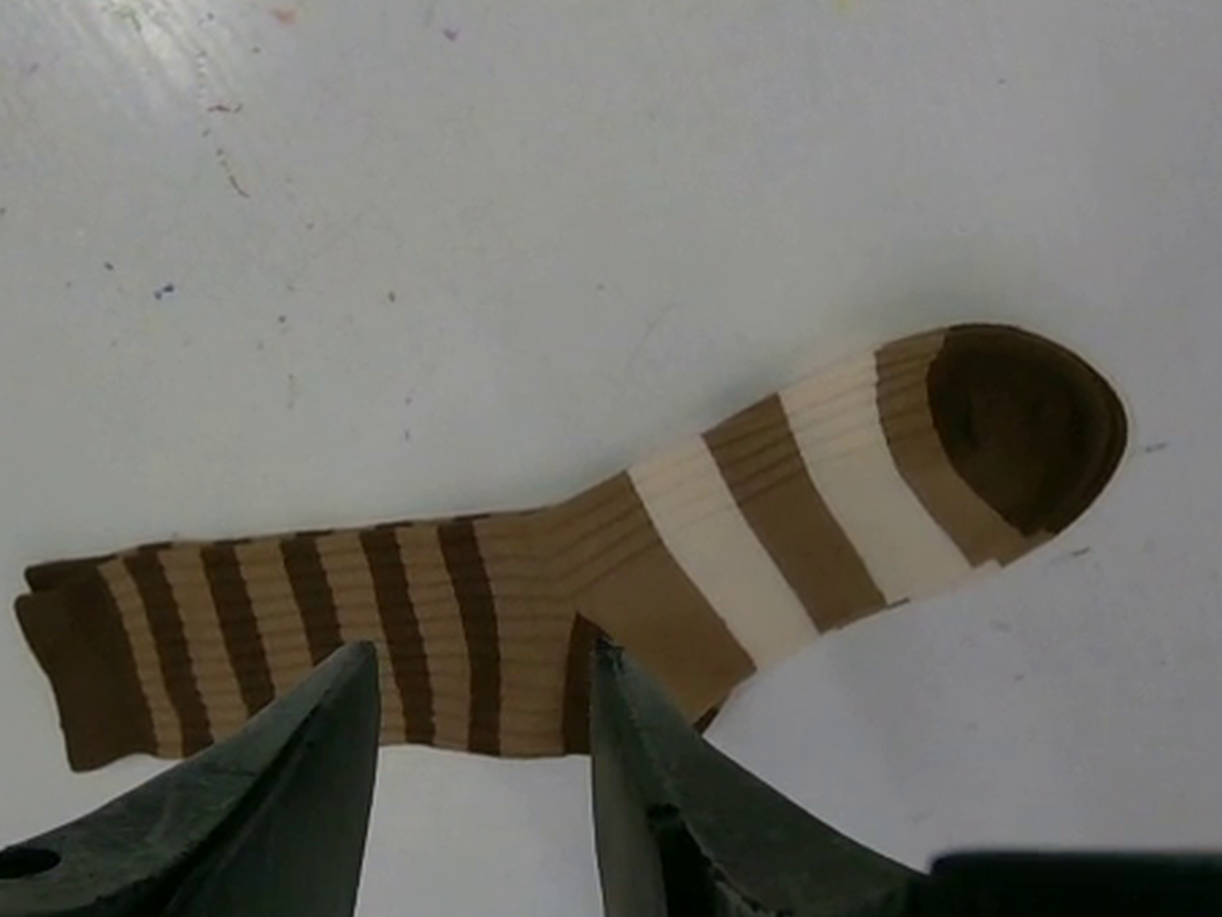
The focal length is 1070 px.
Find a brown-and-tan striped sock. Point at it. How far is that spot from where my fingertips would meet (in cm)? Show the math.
Where the fingertips would meet: pixel (480, 671), depth ≈ 14.9 cm
Brown-and-tan striped sock: pixel (934, 455), depth ≈ 28.7 cm
Ahead = object depth − fingertip depth = 28.7 − 14.9 = 13.8 cm
Right of the fingertips ≈ 11.7 cm
Down from the fingertips ≈ -4.1 cm
Total distance = √(ahead² + right² + down²) = √(13.8² + 11.7² + (-4.1)²) = 18.6 cm
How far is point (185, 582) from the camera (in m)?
0.323
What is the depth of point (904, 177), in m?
0.268
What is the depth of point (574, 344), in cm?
29.2
